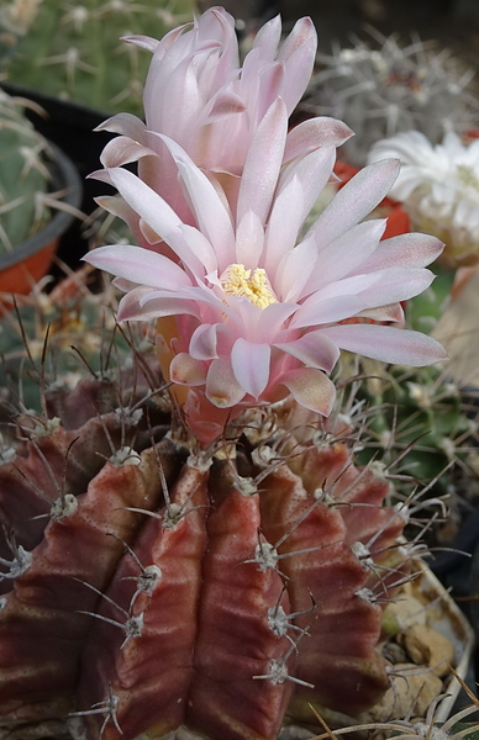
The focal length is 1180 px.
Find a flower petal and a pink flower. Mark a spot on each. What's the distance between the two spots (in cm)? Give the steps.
Flower petal: pixel (205, 205), depth ≈ 15.7 cm
Pink flower: pixel (270, 274), depth ≈ 16.4 cm
Gap across the image ≈ 1.2 cm
Depth gap = 16.4 - 15.7 = 0.7 cm
Total distance = sqrt(gap across the image^2 + depth gap^2) = sqrt(1.2^2 + 0.7^2) = 1.4 cm
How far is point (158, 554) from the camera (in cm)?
16.8
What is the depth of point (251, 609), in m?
0.17
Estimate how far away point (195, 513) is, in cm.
17.4
